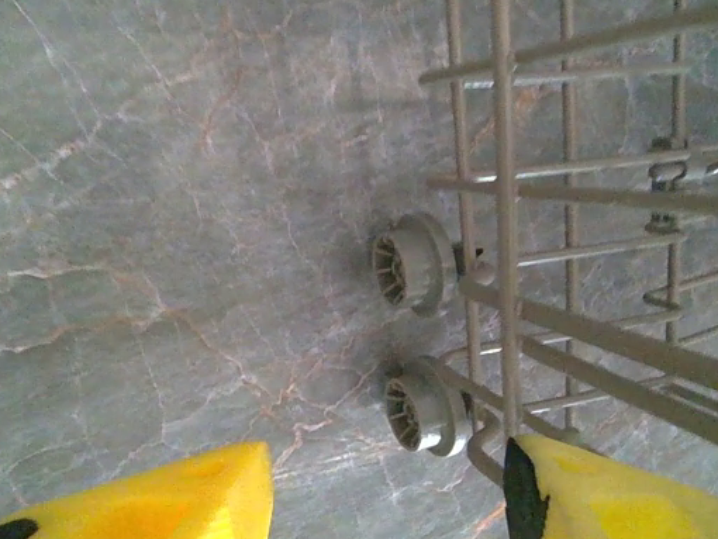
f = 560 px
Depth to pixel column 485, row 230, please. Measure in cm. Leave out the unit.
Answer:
21.9
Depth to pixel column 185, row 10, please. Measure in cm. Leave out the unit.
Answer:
16.3
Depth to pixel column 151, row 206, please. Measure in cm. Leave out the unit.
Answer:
16.8
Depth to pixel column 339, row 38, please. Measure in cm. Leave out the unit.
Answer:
18.4
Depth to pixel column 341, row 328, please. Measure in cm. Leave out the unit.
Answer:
20.1
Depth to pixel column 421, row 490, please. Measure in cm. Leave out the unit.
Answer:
22.9
